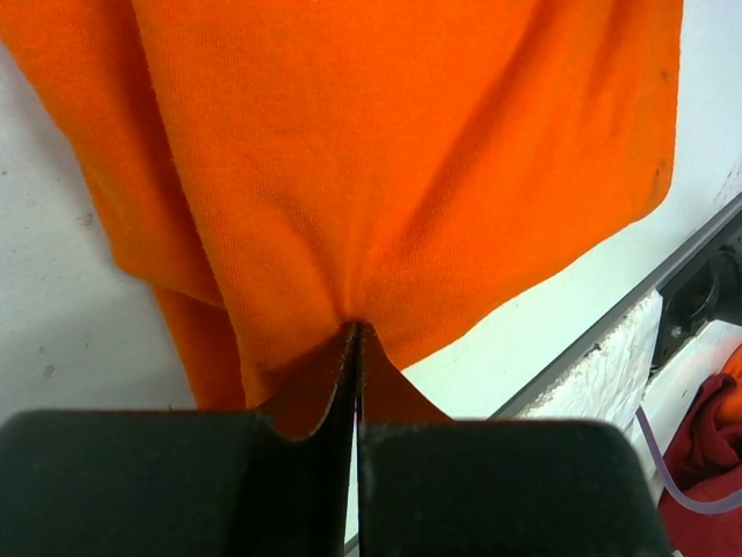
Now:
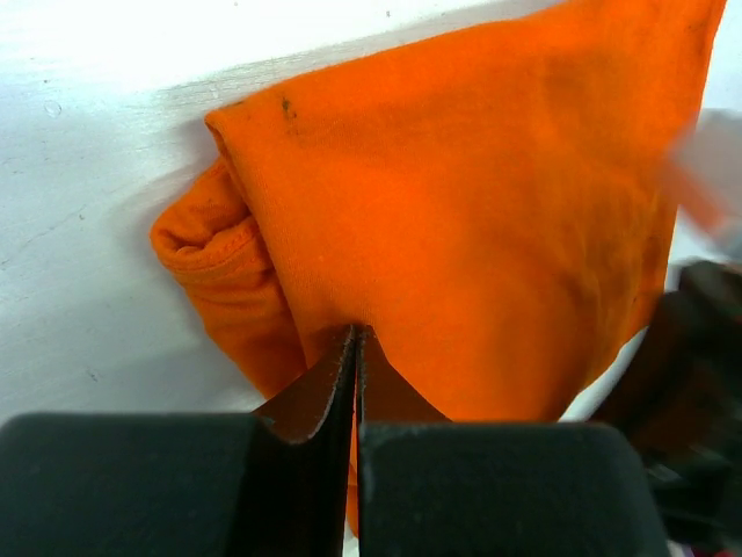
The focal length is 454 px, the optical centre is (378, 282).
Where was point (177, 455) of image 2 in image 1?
on the gripper
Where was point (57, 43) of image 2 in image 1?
out of view
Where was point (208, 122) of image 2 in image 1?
out of view
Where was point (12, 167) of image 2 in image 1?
out of view
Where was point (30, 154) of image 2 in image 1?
out of view
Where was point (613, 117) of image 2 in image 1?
out of view
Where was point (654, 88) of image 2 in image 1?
out of view
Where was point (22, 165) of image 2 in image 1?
out of view
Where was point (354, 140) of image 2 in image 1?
out of view
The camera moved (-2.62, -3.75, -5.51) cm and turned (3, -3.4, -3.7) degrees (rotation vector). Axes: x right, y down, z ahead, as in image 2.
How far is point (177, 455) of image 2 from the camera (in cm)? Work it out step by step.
Match in image 1: it moves with the camera, so can't triangulate
Depth by eye ~ 3.2 cm
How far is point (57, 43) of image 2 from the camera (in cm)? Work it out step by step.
Match in image 1: out of view, so can't triangulate
Depth by eye ~ 10.1 cm
